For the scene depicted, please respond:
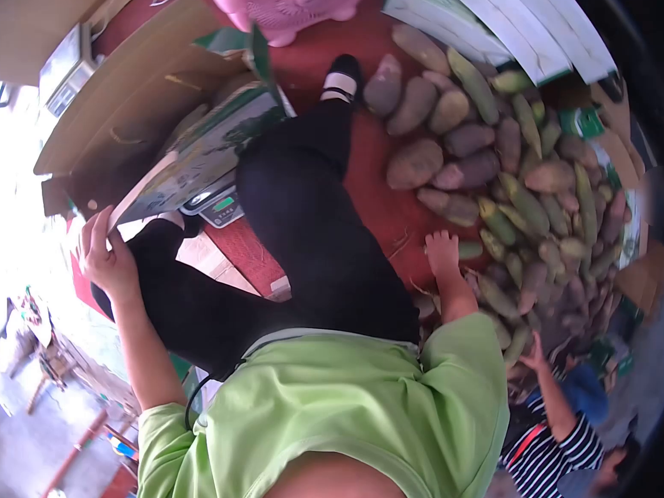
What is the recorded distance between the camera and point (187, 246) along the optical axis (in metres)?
0.707

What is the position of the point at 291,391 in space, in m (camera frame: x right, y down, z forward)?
(-0.035, 0.140, 0.230)

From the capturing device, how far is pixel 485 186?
0.635m

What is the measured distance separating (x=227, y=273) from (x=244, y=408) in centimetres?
55.8

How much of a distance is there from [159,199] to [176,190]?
39 millimetres

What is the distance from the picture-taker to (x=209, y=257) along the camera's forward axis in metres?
0.713

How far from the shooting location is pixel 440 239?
0.605 metres

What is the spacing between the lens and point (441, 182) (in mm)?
586

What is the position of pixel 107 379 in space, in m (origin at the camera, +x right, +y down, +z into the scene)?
(-1.406, 0.865, 1.057)

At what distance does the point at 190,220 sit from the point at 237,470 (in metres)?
0.618

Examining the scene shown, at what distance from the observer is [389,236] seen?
0.670 m

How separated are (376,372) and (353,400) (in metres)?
0.047

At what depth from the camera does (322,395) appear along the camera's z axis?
217mm

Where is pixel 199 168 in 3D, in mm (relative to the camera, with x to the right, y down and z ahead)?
(-226, -142, 398)

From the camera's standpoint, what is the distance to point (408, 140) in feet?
1.821

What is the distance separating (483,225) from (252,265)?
0.669 meters

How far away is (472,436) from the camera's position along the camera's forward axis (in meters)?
0.148
